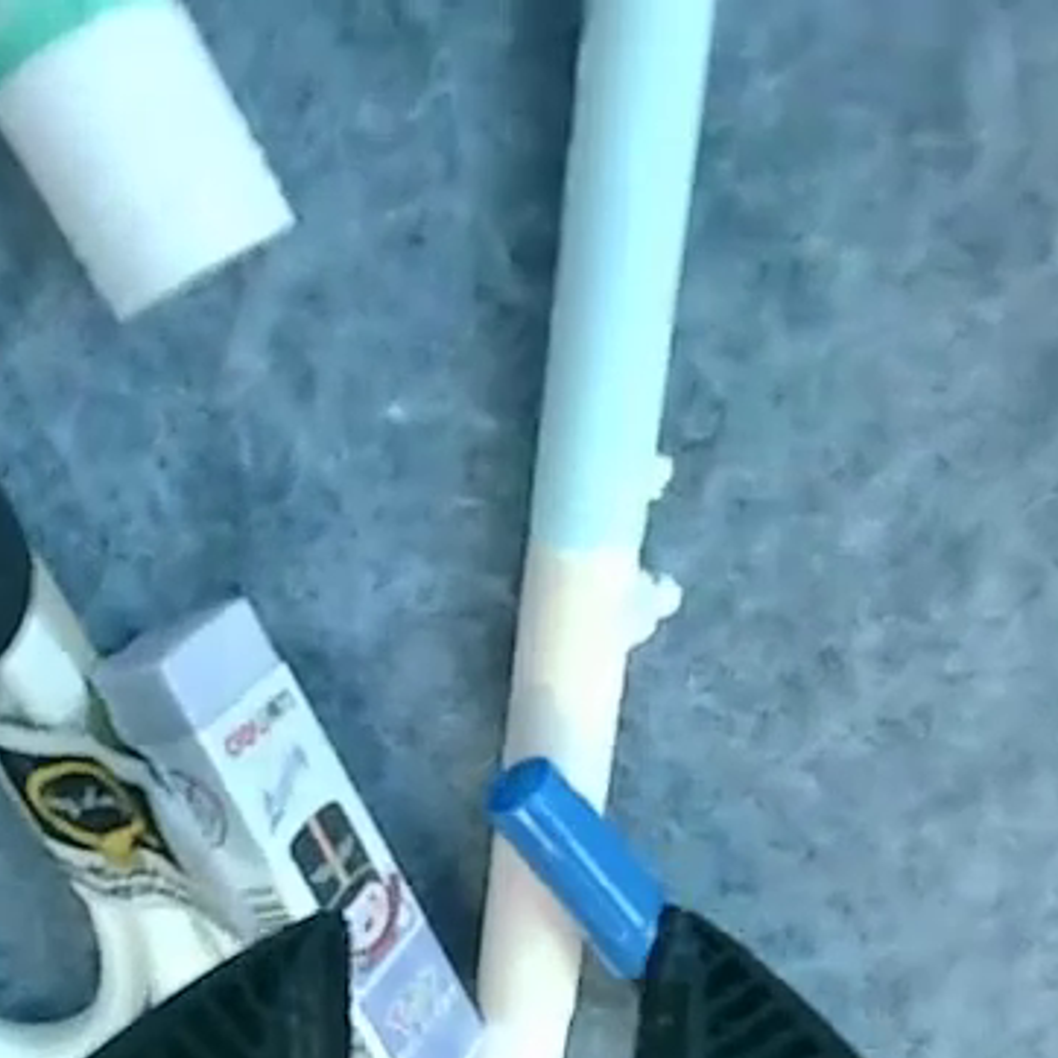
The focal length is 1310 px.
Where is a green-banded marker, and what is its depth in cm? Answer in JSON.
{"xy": [106, 130], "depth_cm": 11.4}
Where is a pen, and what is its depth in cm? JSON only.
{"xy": [606, 352], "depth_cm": 13.0}
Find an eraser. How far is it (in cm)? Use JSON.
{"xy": [279, 843], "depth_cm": 13.3}
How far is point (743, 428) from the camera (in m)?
0.142
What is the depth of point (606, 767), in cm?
14.6
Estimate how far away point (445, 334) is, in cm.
13.7
